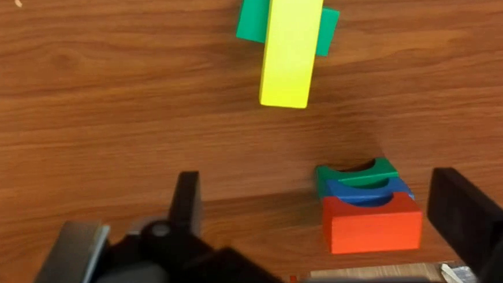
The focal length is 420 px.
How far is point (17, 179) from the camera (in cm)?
37.3
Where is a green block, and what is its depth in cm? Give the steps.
Position in the image: (364, 178)
Endpoints: (316, 182), (392, 166)
Apparent span = √((392 − 316)² + (182 − 166)²) = 78 px
Real span ≈ 6.5 cm
Depth = focal length × real span / apparent span = 420 × 6.5 / 78 = 35.0 cm
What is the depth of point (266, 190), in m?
0.38
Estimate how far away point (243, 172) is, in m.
0.38
